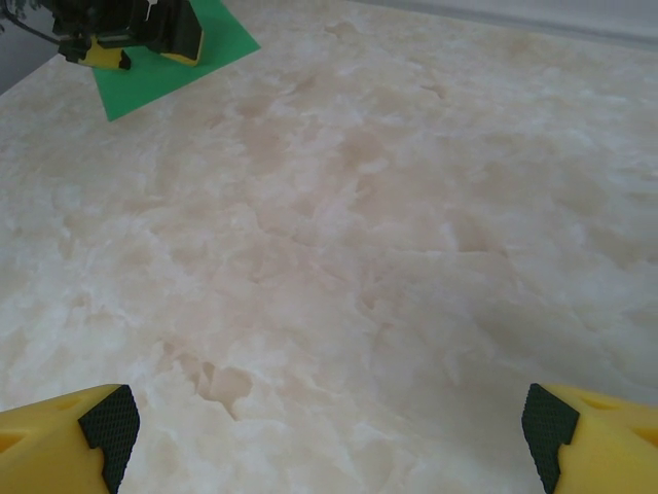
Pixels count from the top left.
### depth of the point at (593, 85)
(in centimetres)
34.3 centimetres

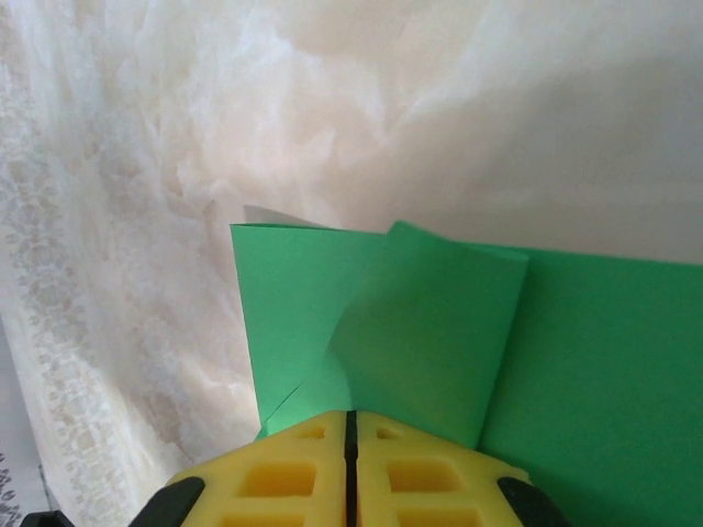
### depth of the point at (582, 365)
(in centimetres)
6.1 centimetres

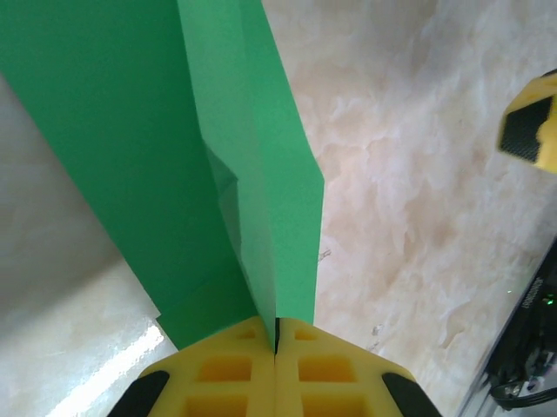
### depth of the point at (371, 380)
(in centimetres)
6.1 centimetres

